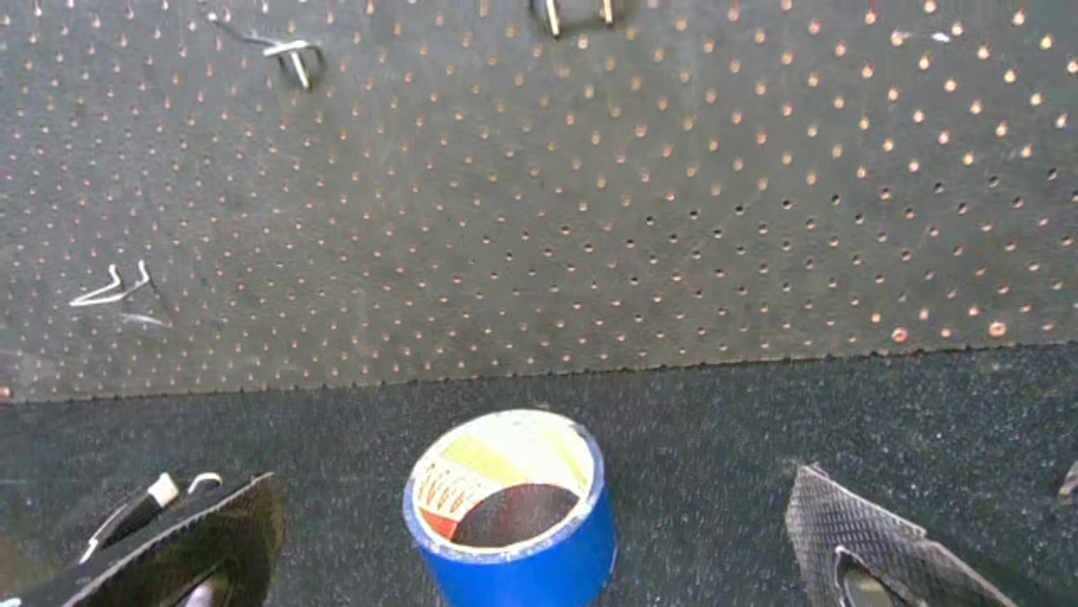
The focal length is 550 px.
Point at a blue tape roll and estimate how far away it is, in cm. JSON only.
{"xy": [548, 570], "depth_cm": 21.6}
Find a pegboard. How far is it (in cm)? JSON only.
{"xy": [716, 182], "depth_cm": 31.1}
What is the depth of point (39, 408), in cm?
49.2
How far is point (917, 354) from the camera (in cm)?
33.7
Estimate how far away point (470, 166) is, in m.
0.33
